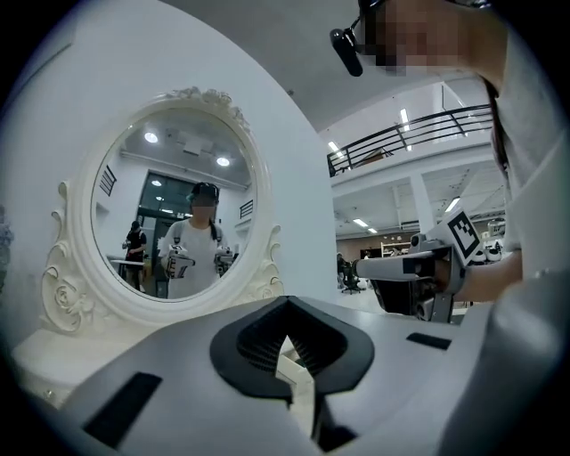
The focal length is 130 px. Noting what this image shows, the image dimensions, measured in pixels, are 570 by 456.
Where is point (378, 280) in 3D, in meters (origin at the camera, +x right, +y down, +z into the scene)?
(0.135, 0.072, 0.163)

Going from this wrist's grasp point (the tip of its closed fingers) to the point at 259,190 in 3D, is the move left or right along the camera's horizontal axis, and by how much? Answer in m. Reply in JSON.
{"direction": "left", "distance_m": 0.091}

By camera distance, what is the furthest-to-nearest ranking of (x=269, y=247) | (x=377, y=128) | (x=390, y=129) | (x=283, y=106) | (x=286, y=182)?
(x=377, y=128)
(x=390, y=129)
(x=283, y=106)
(x=286, y=182)
(x=269, y=247)

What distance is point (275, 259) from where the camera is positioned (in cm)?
43.8

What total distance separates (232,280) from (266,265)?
116 millimetres

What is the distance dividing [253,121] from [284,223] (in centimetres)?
44.3

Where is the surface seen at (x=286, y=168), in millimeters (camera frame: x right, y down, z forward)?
(9, -277, 579)

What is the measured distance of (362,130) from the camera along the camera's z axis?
3.307 metres

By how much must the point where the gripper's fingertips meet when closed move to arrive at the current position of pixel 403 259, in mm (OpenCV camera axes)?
(136, -17, 20)

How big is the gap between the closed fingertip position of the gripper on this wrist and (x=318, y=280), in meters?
0.599

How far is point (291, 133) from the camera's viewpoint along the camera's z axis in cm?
68.3

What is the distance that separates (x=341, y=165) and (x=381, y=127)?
211.3cm

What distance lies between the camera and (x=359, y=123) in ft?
10.247

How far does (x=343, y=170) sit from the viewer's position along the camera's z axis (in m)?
3.063

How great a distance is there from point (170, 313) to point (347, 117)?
16.454 ft

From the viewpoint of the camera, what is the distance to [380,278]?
5.69 inches

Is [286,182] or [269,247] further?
[286,182]

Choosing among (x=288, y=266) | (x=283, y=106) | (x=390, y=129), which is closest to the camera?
(x=288, y=266)

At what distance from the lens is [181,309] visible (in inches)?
9.01

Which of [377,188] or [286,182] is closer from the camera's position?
[286,182]

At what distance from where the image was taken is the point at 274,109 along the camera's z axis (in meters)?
0.600

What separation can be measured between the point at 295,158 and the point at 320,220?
1.203 ft

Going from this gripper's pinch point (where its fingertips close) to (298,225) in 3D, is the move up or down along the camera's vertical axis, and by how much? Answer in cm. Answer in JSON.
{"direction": "up", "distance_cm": 7.0}

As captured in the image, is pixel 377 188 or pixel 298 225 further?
pixel 377 188

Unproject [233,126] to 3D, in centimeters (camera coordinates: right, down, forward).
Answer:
(-17.7, -36.4, 38.7)

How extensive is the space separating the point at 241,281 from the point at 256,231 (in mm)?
155

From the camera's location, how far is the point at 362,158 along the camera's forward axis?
9.028 ft
